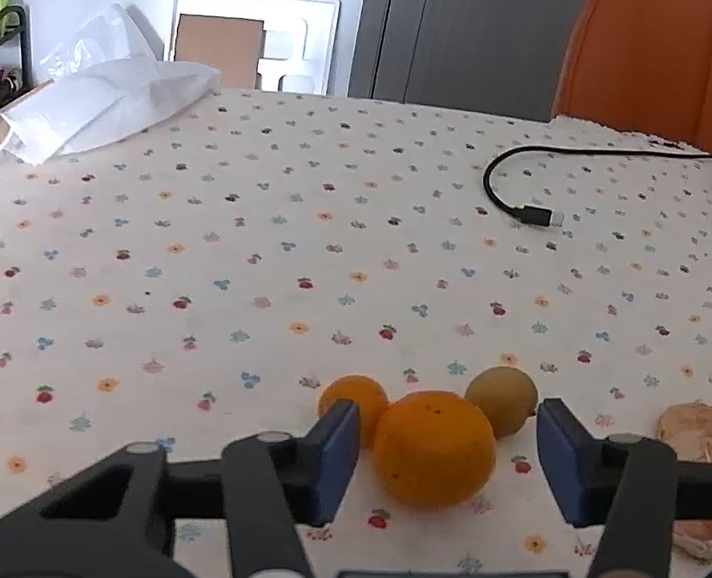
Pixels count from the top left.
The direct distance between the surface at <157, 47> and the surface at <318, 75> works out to 0.481 metres.
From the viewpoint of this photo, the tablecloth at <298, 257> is 0.288 metres away.
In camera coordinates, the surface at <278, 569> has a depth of 0.066 metres.
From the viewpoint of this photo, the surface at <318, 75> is 1.617 metres away.
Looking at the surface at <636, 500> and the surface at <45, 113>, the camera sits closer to the surface at <636, 500>.
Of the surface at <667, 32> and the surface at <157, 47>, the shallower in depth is the surface at <667, 32>.
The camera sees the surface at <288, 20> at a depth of 1.516 metres.
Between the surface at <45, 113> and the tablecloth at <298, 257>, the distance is 0.187 metres.
